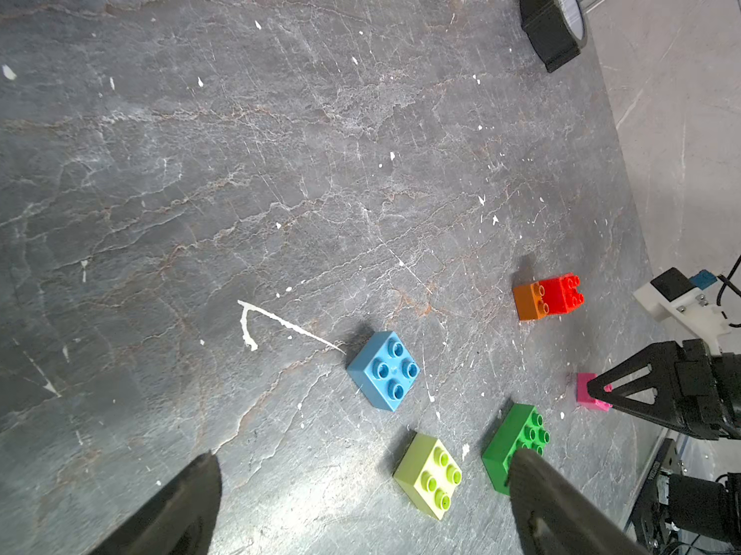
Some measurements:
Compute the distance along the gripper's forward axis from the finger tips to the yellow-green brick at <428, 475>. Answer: To be level with the yellow-green brick at <428, 475>, the gripper must still advance 2.7 inches.
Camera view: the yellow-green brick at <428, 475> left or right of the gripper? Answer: Aligning the TCP with the yellow-green brick at <428, 475> requires a shift to the right.
